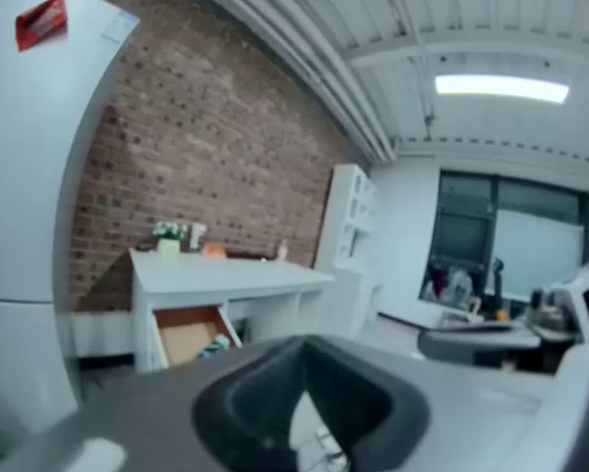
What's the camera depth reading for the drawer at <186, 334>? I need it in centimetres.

69

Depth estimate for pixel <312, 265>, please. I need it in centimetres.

223

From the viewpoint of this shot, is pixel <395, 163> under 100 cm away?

No.

